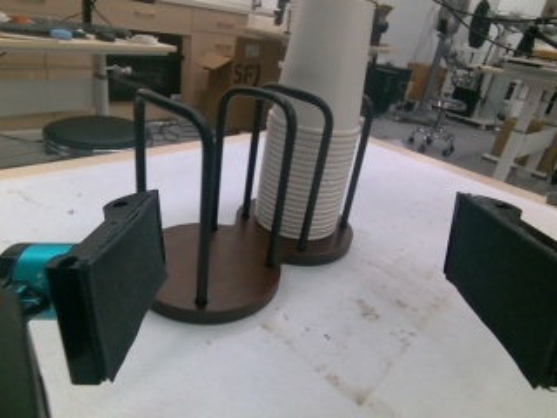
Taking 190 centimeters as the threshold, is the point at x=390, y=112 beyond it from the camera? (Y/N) Y
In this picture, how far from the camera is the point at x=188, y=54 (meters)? 2.832 meters
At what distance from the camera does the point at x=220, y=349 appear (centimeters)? 21.9 centimeters
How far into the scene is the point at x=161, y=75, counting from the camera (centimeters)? 277.6 centimeters
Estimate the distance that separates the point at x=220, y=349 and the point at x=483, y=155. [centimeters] 372.1 centimeters
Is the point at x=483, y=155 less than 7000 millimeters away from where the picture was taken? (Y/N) Y
